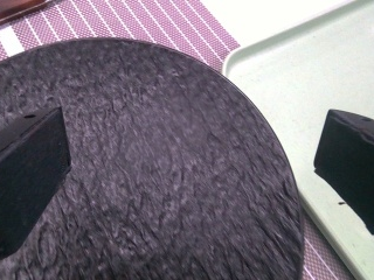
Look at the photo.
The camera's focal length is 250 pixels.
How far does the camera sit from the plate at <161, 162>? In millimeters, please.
152 mm

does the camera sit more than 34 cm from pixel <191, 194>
no

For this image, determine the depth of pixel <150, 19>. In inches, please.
8.1 in

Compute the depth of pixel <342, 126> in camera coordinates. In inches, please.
3.1 in

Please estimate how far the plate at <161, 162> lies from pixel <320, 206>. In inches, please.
4.2 in

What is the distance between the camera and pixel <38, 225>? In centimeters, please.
12.9 cm

